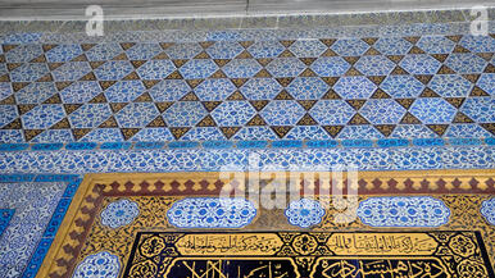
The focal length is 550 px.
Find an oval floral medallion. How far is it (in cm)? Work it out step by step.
Position in the image: (403, 212)
Opposite edges: (357, 212), (450, 212)
Span in pixels = 450 − 357 = 93 px
Physical span ≈ 49.9 cm
Depth = focal length × physical span / span in pixels = 550 × 49.9 / 93 = 295.1 cm
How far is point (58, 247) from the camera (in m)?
2.811
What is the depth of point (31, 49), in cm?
419.1
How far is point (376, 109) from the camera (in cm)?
347.8
